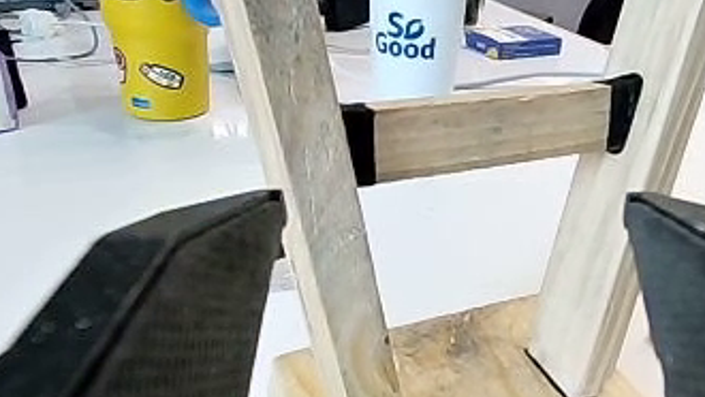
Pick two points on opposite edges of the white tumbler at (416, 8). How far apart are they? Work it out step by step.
Real size ≈ 7.9 cm
Opposite edges: (370, 8), (464, 8)
Size in pixels = 464 − 370 = 94 px
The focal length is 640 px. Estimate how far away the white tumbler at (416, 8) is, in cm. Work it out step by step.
Depth = focal length × real size ÷ size in pixels = 640 × 7.9 ÷ 94 = 53.8 cm
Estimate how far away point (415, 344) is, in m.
0.280
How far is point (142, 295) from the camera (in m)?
0.064
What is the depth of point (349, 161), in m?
0.180
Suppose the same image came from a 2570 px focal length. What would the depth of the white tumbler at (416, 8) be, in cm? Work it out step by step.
Depth = focal length × real size ÷ size in pixels = 2570 × 7.9 ÷ 94 = 216.0 cm
